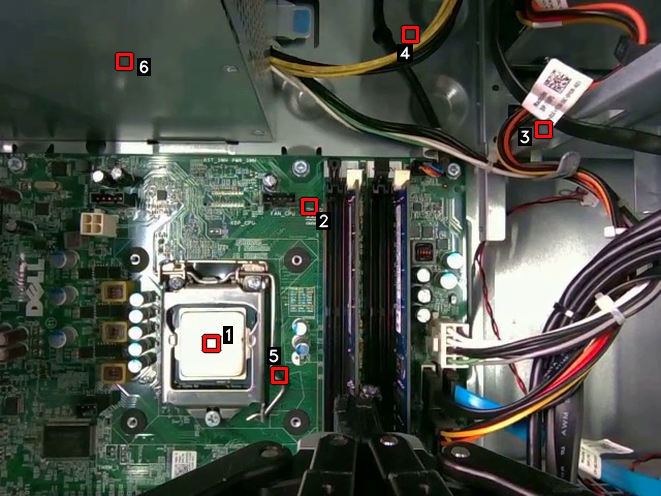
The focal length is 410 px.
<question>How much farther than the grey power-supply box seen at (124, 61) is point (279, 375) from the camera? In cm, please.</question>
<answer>6.7</answer>
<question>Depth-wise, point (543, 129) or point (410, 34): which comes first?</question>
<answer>point (543, 129)</answer>
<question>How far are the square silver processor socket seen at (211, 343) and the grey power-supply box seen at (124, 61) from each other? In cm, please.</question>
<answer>11.8</answer>
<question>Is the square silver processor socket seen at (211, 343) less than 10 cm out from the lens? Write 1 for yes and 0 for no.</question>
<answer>0</answer>
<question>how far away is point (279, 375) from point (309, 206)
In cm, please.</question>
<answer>8.1</answer>
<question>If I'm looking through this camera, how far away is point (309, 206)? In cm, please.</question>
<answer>19.5</answer>
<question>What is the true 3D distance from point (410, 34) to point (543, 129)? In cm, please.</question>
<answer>9.4</answer>
